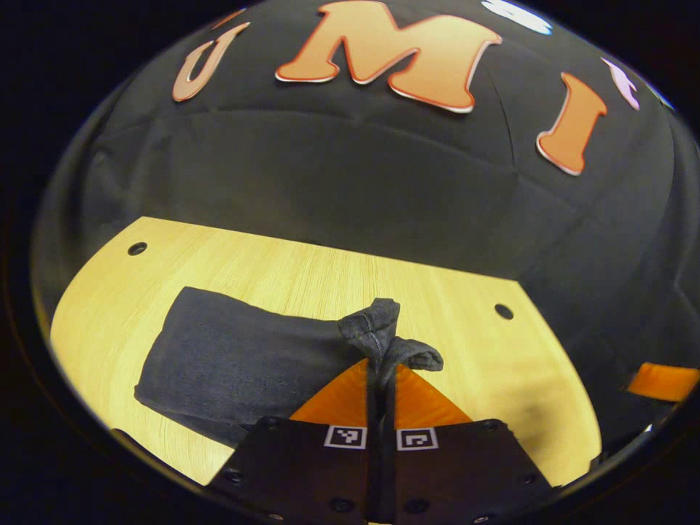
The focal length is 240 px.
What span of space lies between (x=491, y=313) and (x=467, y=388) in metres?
0.209

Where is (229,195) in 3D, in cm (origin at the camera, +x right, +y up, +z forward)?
(-25.4, 15.7, 42.1)

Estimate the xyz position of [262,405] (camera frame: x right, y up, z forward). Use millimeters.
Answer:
(-82, -137, 156)

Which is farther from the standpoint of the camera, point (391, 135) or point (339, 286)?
point (339, 286)

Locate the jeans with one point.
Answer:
[238, 361]

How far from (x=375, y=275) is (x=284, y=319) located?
0.683ft

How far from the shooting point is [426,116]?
0.281 m

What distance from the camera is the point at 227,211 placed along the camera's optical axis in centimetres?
44.5

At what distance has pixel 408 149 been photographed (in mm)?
322

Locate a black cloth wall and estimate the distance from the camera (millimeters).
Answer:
(354, 189), 378 millimeters

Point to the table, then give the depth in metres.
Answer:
[325,273], 0.410 metres

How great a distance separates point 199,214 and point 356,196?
37.7cm

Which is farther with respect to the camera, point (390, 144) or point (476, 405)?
point (390, 144)

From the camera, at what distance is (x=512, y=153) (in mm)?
291

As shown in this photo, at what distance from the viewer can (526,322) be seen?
383 mm

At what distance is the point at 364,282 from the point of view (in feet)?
1.333

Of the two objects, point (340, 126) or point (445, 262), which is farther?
point (445, 262)

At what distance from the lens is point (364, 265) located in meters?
0.448

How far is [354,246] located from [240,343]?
0.985 feet

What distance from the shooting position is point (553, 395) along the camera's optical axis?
8.52 inches
